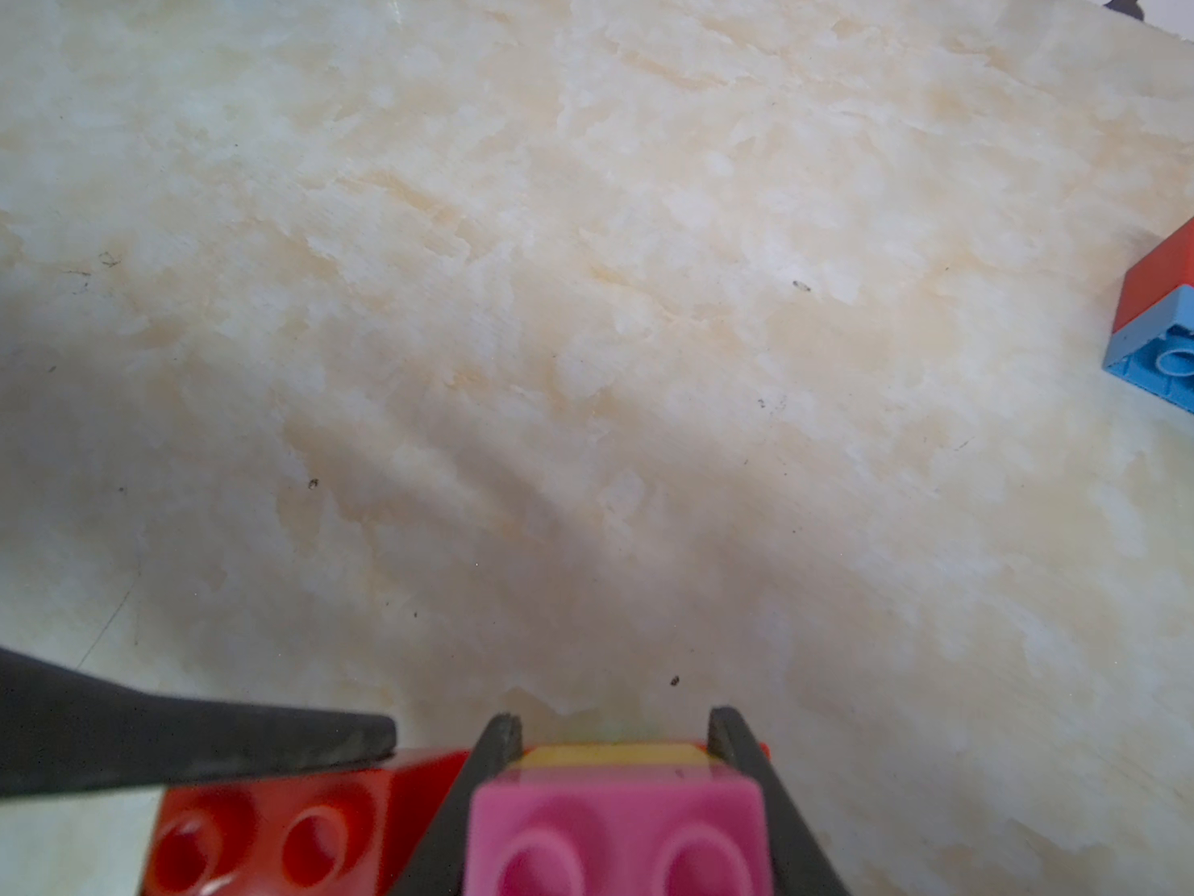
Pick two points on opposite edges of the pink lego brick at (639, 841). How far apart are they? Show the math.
True span ≈ 3.2 cm
Edges: (466, 841), (768, 841)
Apparent span = 768 − 466 = 302 px
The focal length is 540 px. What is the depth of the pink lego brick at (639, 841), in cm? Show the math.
Depth = focal length × true span / apparent span = 540 × 3.2 / 302 = 5.7 cm
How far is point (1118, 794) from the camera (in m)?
0.162
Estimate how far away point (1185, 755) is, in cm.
16.7
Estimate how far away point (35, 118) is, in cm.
26.4
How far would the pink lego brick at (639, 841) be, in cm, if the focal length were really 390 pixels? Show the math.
Depth = focal length × true span / apparent span = 390 × 3.2 / 302 = 4.1 cm
